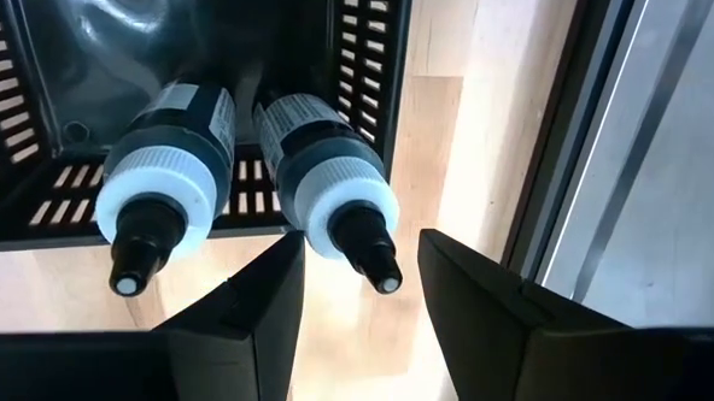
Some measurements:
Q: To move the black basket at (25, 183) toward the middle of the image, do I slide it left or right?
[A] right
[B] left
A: A
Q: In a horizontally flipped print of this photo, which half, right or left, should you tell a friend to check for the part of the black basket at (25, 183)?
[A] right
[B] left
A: A
